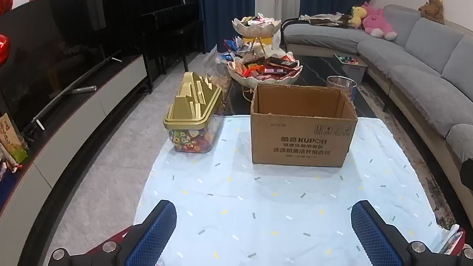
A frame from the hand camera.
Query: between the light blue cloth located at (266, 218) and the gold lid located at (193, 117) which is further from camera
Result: the gold lid
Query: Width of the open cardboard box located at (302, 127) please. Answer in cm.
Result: roughly 23.2 centimeters
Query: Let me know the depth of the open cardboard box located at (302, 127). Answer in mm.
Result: roughly 451 millimeters
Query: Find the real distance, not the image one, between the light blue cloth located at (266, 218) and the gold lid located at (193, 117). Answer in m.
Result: roughly 0.295 meters
